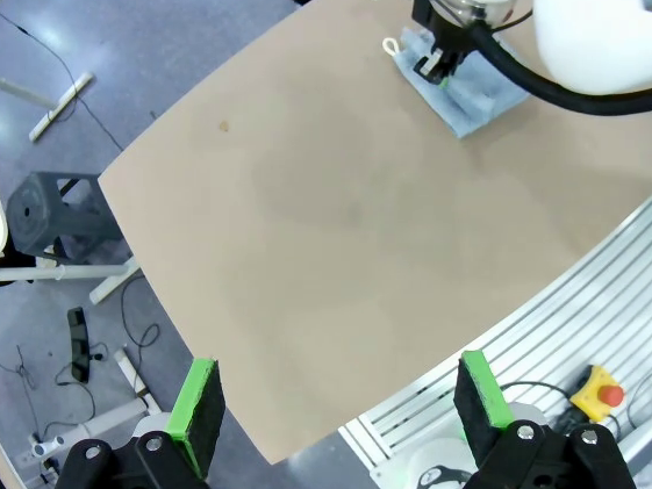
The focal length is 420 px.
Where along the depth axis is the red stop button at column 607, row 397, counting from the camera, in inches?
22 in.
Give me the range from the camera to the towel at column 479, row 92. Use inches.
23 in.
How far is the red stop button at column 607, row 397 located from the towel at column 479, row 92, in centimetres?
54 cm.
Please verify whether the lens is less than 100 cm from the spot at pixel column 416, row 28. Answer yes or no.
Yes.
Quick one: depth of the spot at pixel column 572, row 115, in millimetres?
556 mm.
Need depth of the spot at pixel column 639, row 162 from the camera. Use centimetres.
53 cm.
